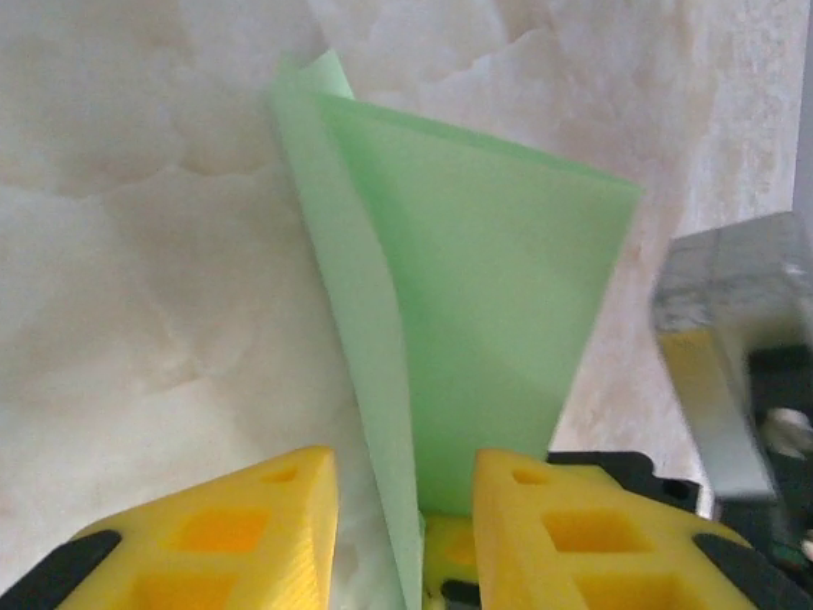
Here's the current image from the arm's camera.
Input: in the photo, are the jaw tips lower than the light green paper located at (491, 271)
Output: yes
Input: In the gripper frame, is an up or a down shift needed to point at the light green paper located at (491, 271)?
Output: up
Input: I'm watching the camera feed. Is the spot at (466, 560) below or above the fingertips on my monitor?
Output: below
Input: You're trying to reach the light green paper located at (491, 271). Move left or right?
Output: right
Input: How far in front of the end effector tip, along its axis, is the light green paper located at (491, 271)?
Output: 2.9 cm
